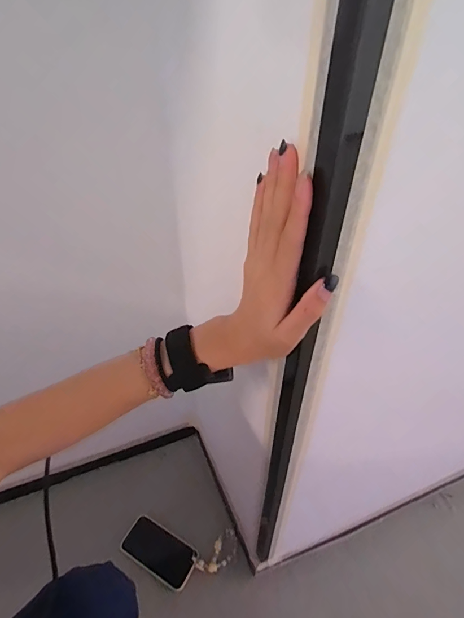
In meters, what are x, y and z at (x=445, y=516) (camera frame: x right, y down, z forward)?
(0.452, 0.441, 0.773)

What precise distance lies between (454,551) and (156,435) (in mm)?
656

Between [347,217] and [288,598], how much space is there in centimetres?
72.2

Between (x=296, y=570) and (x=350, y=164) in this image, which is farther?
(x=296, y=570)

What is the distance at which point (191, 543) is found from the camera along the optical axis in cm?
71.6

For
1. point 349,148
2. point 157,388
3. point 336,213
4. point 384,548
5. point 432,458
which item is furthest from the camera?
point 432,458

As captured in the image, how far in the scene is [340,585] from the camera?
2.172 feet

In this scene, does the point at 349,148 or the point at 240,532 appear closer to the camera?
the point at 349,148

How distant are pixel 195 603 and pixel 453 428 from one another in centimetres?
63.3

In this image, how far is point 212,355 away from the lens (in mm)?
315

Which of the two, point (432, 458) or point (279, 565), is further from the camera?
point (432, 458)

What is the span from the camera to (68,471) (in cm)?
79.9

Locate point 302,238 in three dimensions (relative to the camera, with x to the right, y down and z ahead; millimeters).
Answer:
(46, -47, 241)

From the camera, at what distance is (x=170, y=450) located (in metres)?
0.881

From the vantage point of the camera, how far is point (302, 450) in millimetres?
427

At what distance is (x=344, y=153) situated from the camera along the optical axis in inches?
7.97

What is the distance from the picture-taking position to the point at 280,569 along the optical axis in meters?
0.685

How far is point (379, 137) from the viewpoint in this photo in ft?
0.666

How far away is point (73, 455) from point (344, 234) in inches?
31.49

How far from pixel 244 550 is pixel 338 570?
7.00 inches

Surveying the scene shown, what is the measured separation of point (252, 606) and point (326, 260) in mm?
699

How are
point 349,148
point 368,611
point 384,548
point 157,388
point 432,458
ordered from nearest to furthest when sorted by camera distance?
1. point 349,148
2. point 157,388
3. point 368,611
4. point 384,548
5. point 432,458

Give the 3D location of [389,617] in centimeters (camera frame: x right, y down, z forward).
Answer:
(26.9, 52.7, 62.1)
